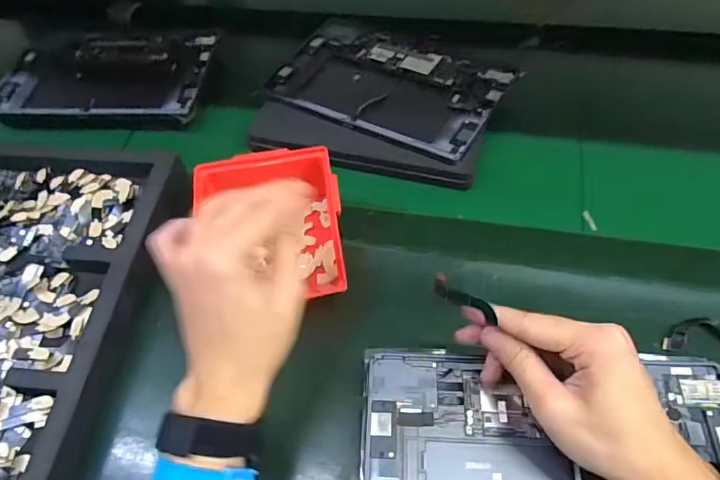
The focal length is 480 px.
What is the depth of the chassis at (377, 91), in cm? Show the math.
Opposite edges: (286, 63), (488, 119)
Actual size ≈ 24.1 cm
Size in pixels = √((488 − 286)² + (119 − 63)²) = 210 px
Distance from the camera = focal length × actual size ÷ size in pixels = 480 × 24.1 ÷ 210 = 55.1 cm
